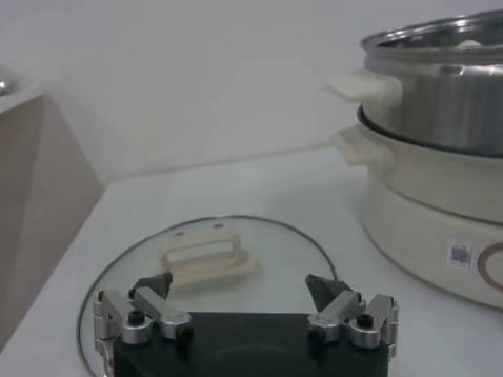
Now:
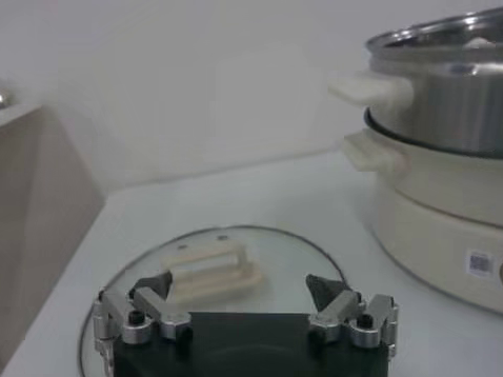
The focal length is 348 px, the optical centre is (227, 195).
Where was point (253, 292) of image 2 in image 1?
[246, 279]
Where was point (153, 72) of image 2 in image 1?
[153, 63]
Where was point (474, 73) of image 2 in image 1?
[460, 74]
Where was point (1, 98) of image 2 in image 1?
[3, 85]
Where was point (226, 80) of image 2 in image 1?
[226, 73]
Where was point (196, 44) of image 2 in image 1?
[197, 37]
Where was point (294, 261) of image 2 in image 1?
[286, 251]
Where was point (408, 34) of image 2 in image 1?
[402, 34]
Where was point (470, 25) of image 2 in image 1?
[461, 28]
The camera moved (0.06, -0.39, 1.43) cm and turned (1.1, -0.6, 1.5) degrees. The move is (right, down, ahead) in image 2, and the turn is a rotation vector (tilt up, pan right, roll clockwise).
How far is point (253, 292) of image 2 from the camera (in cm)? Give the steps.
Match in image 1: (246, 279)
Lens distortion: small
Corrected for the turn = (246, 279) rotated by (-1.1, 0.6, -1.5) degrees = (252, 286)
Shift in y = 286 - 292 = -6 px, too small to triangulate
Depth ≈ 38.2 cm
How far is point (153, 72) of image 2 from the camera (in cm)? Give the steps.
Match in image 1: (153, 63)
Lens distortion: small
Corrected for the turn = (153, 63) rotated by (-1.1, 0.6, -1.5) degrees = (154, 73)
Shift in x = 154 - 153 = 1 px, too small to triangulate
Depth ≈ 61.7 cm
